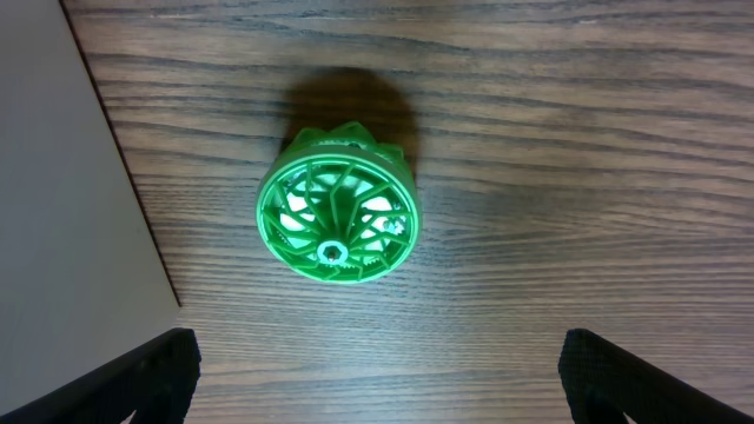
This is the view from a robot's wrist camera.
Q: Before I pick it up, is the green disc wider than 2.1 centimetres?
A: yep
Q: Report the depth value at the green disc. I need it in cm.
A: 11.1 centimetres
